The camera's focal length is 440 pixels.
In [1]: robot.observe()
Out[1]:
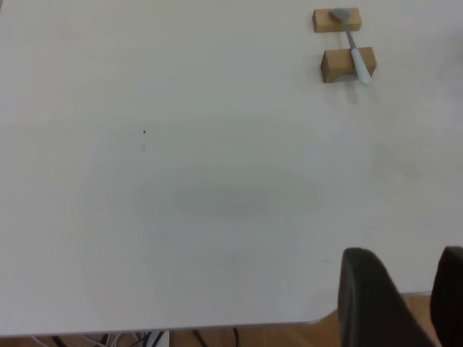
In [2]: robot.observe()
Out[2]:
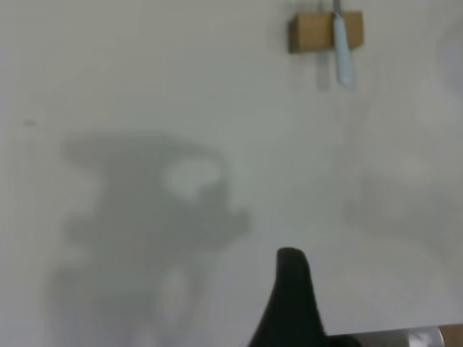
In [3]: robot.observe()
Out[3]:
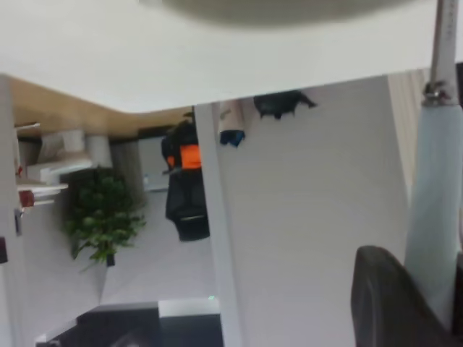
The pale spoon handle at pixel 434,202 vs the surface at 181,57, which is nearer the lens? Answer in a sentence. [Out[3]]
I'd say the pale spoon handle at pixel 434,202.
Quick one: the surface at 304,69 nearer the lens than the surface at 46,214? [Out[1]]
No
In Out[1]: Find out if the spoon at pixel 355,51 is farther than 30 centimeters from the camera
Yes
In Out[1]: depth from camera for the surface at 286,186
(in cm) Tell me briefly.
Approximately 51.2 centimeters.
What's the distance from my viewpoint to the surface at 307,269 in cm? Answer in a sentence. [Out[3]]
It's roughly 143.5 centimeters from the lens.
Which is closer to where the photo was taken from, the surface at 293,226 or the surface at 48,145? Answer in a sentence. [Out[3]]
The surface at 293,226 is nearer.
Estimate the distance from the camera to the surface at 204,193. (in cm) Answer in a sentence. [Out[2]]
The surface at 204,193 sits about 40.7 centimeters away.
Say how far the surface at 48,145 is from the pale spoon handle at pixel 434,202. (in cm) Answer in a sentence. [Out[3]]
I get 543.4 centimeters.
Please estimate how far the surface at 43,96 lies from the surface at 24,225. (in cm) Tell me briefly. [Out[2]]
About 11.2 centimeters, straight-line.
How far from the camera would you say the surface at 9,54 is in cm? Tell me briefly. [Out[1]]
Approximately 59.7 centimeters.
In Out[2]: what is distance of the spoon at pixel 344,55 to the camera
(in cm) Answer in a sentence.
That's 38.6 centimeters.
